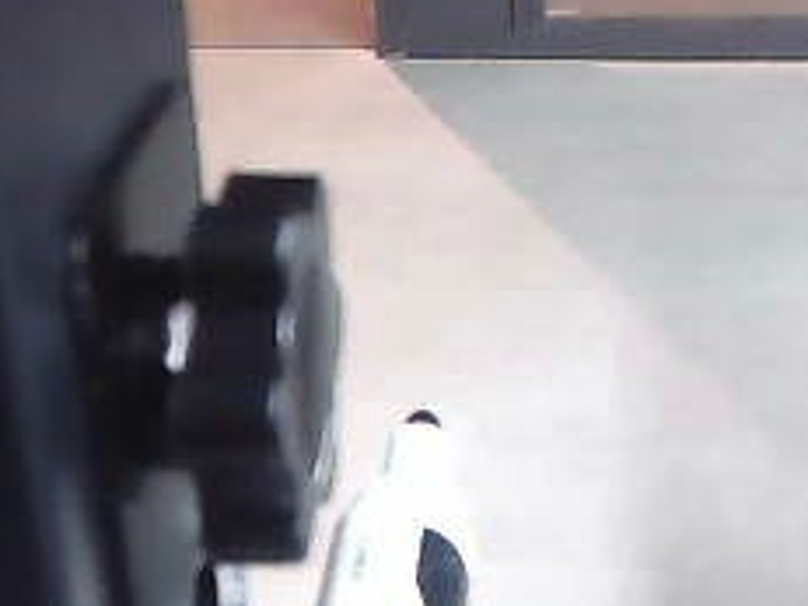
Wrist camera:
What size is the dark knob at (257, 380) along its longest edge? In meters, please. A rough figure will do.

0.02m.

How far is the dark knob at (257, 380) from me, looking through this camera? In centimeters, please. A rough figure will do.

9cm.

